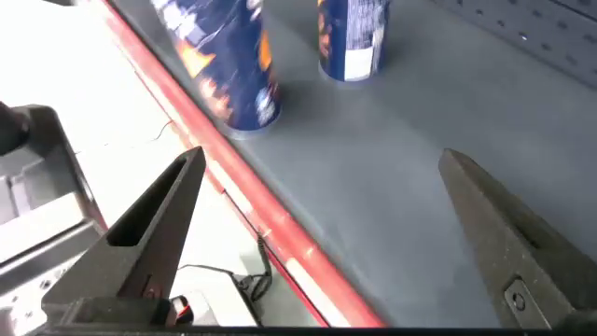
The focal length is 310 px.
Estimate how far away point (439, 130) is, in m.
0.28
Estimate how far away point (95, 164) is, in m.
1.47
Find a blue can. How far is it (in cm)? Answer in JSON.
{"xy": [353, 19], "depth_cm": 24.7}
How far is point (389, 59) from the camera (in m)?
0.32
